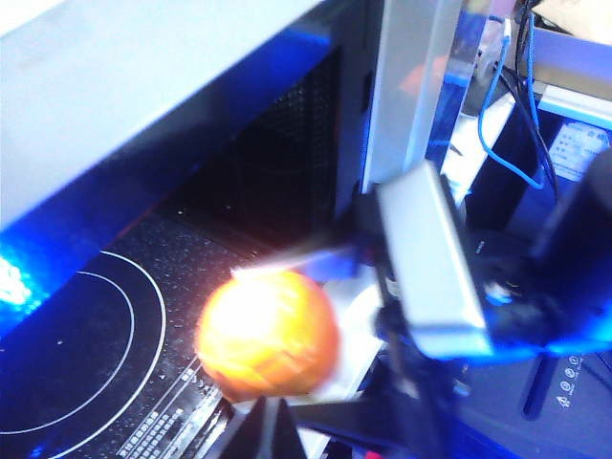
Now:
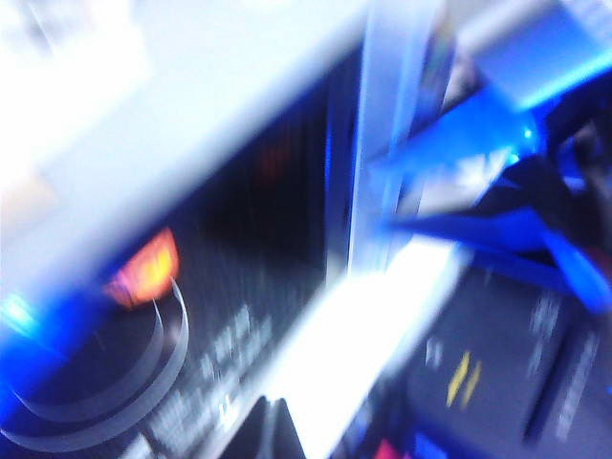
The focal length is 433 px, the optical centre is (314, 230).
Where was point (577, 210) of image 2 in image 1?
moved
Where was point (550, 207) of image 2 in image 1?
moved
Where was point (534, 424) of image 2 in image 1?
[534, 401]
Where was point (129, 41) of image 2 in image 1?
out of view
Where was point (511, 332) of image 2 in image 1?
hidden
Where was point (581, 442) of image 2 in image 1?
[583, 418]
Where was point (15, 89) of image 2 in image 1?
out of view
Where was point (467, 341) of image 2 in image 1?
hidden
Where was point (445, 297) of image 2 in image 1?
hidden
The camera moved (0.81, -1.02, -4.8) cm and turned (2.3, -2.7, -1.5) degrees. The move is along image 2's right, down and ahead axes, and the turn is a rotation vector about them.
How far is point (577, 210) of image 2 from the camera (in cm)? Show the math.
In image 1: it moved, so can't triangulate
Estimated depth ≈ 12.5 cm
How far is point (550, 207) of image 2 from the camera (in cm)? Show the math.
In image 1: it moved, so can't triangulate
Estimated depth ≈ 12.4 cm
